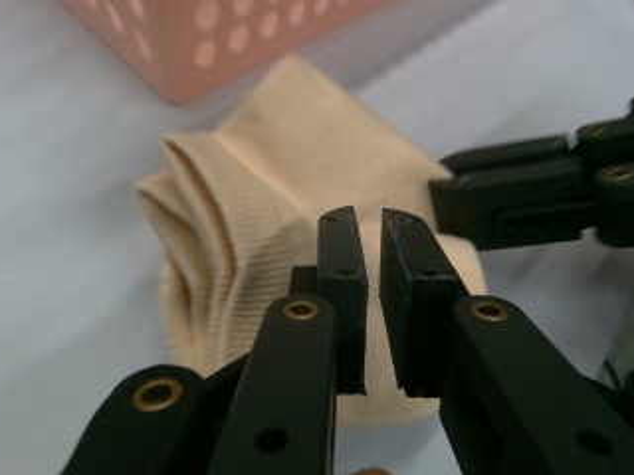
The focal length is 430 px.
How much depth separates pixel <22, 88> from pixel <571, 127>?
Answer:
6.5 centimetres
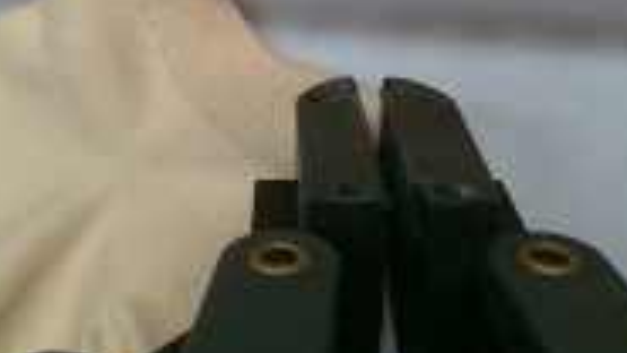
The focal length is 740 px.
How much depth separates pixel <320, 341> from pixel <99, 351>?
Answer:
3.6 centimetres
